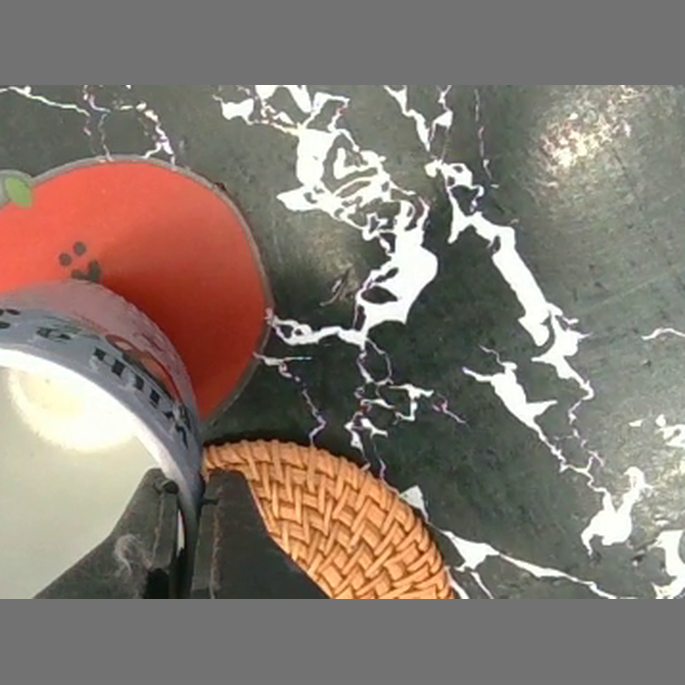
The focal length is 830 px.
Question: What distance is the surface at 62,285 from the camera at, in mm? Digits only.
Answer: 179

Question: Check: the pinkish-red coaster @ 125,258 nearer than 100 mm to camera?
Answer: No

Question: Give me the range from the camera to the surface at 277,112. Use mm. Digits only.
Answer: 203

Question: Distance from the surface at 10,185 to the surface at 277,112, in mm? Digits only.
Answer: 75

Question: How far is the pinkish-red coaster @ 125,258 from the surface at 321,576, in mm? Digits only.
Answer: 98

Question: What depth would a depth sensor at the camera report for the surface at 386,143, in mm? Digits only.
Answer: 201

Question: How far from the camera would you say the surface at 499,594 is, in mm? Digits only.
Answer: 217

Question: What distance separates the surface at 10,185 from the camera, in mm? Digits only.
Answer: 216

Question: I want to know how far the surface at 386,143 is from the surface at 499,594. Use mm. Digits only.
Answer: 117

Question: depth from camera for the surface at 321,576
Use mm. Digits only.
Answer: 218

